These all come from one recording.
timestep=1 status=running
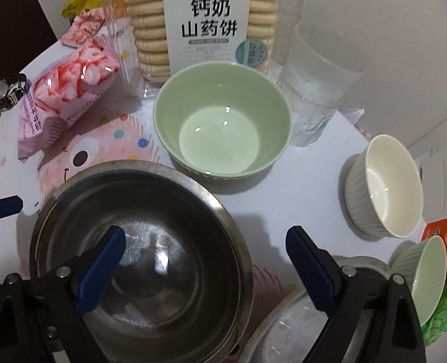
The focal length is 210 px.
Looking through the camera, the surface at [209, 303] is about 14.8 cm away.
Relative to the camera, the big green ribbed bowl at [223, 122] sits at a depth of 22.1 cm.
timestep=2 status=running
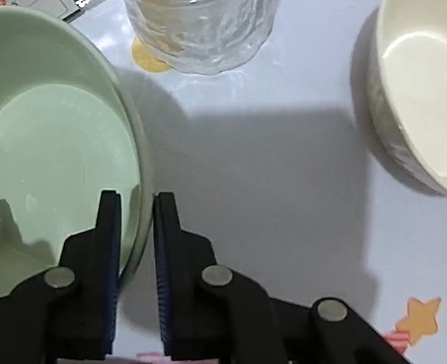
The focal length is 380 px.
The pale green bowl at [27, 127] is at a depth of 14.8 cm.
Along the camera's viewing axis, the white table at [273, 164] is 18.6 cm out.
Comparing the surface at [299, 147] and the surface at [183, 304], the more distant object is the surface at [299, 147].
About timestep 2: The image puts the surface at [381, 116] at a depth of 15.1 cm.
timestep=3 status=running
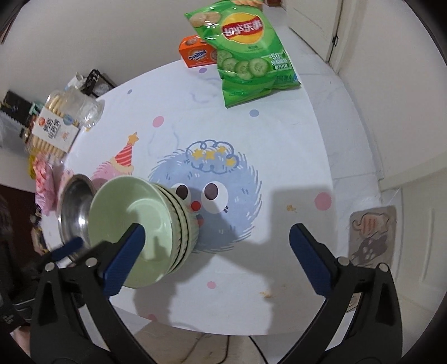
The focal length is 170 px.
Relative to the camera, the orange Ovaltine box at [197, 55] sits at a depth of 27.1 cm.
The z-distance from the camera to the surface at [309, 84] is 95.8 cm.
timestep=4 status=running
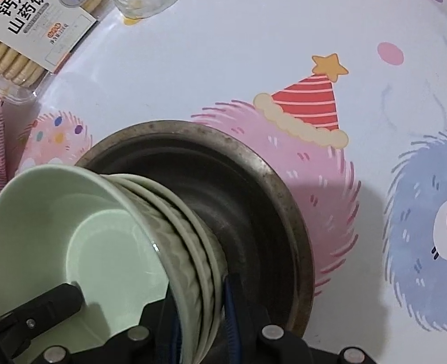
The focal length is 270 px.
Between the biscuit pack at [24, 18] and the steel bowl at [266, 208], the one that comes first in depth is the steel bowl.
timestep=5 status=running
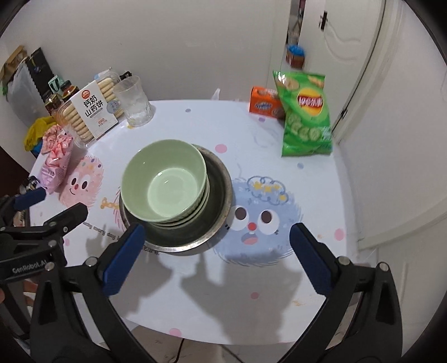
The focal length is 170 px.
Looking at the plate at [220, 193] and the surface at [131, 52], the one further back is the surface at [131, 52].
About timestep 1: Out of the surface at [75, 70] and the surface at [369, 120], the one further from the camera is the surface at [369, 120].
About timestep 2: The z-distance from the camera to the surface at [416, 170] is 14.6 cm.
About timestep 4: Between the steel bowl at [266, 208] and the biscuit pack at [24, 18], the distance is 30.8 cm.
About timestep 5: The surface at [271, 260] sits 24.7 cm from the camera.
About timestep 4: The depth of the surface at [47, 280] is 12.7 cm.
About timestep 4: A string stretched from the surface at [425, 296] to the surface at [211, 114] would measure 21.9 cm.
